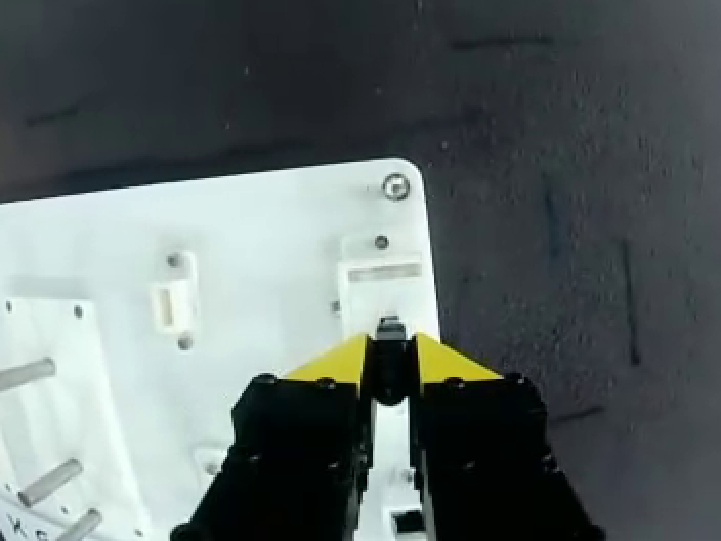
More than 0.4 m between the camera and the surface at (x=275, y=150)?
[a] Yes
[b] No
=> [b]
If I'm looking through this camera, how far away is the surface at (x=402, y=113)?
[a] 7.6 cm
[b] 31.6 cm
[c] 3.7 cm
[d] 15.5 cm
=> [d]
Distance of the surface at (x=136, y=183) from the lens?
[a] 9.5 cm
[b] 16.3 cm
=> [b]
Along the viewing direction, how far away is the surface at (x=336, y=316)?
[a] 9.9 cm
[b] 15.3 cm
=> [b]
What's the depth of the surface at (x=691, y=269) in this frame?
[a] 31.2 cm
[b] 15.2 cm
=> [b]
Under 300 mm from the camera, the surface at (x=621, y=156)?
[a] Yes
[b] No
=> [a]
